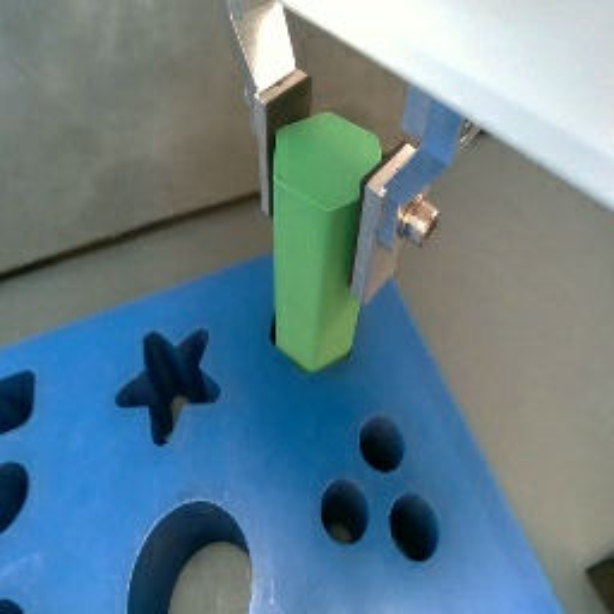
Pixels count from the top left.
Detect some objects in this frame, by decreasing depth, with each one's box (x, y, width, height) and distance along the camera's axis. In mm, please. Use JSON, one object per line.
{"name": "black object", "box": [115, 331, 106, 115], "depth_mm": 200}
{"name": "blue shape sorter board", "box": [0, 259, 561, 355], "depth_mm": 157}

